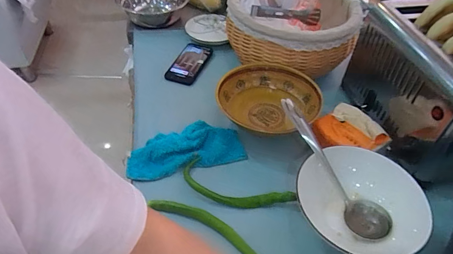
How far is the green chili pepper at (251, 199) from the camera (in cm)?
58.0
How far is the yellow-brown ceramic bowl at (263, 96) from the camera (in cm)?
70.2
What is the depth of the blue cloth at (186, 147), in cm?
63.8
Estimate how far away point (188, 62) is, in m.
0.837
